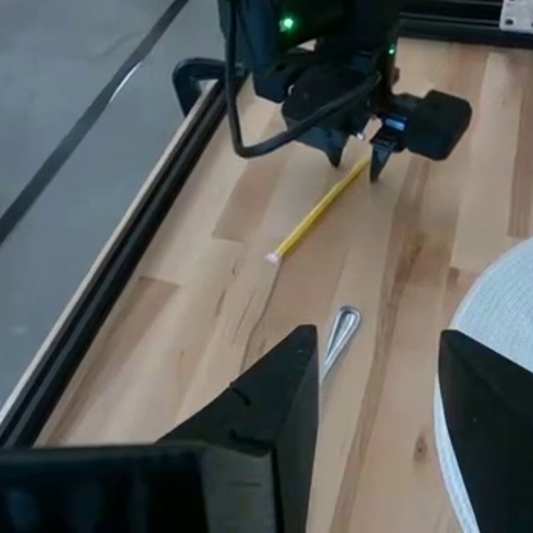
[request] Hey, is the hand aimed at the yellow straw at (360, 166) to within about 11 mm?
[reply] No.
